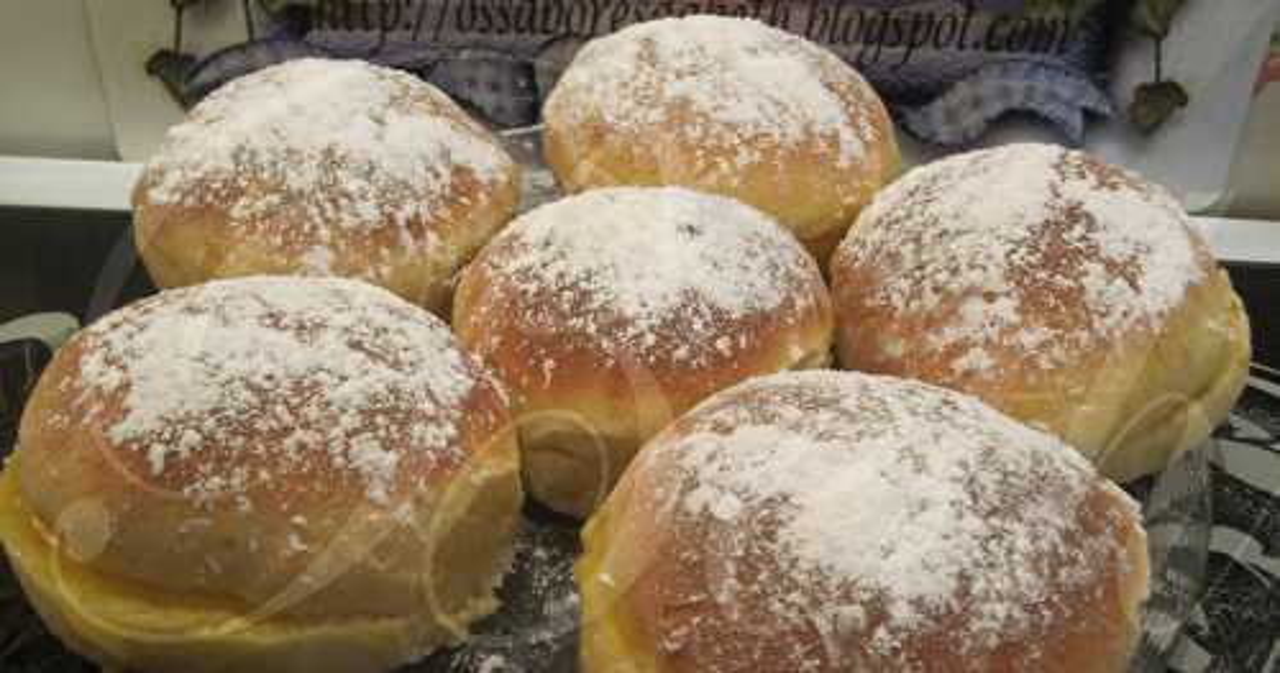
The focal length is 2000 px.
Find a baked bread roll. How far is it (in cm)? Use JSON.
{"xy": [1045, 303], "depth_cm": 44.4}
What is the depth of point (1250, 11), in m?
0.610
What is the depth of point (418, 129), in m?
0.495
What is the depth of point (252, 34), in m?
0.616
